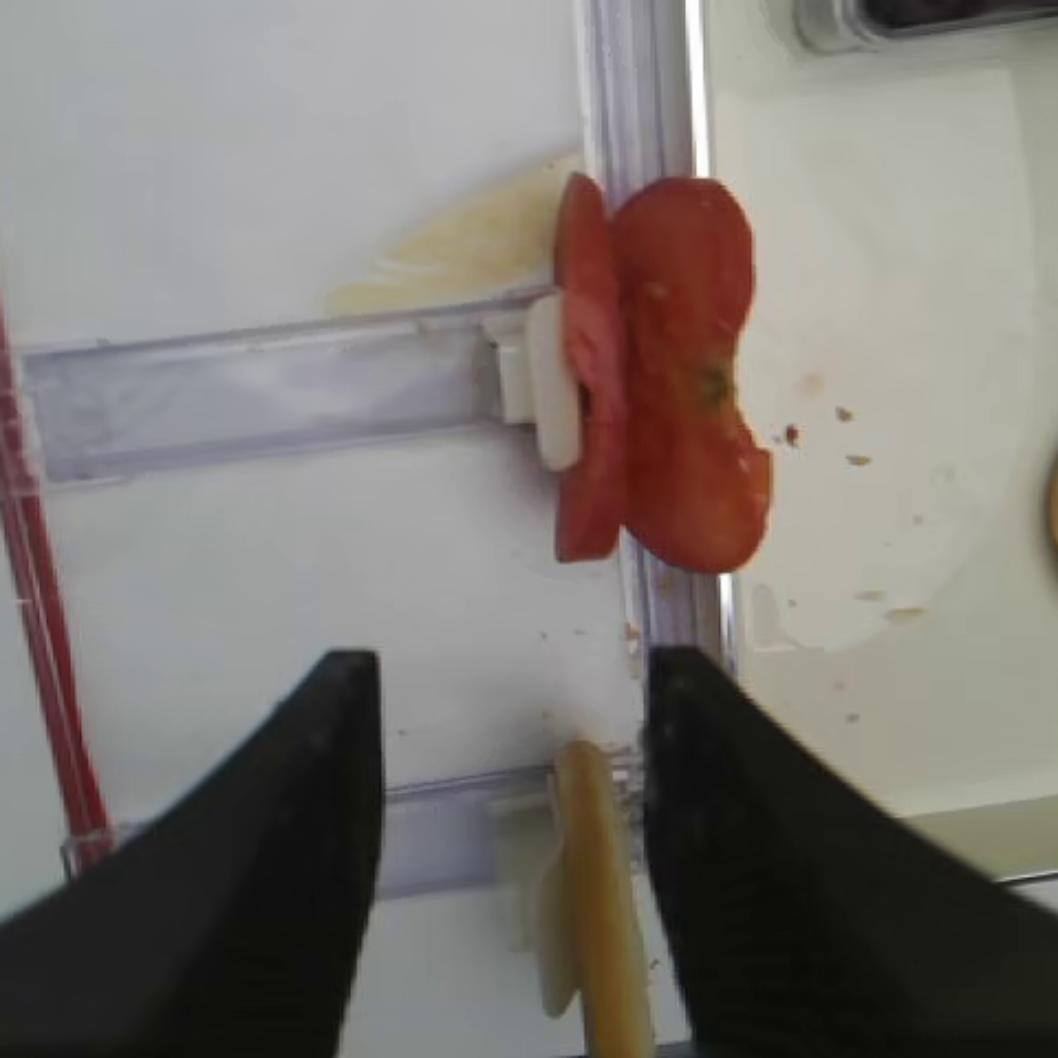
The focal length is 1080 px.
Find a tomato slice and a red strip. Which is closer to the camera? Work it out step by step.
Tomato slice: at (591, 486), depth ~ 24.5 cm
Red strip: at (45, 638), depth ~ 30.0 cm
Comparison: 24.5 < 30.0
Closer: tomato slice
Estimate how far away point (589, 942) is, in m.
0.24
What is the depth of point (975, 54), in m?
0.28
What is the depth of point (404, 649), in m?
0.31
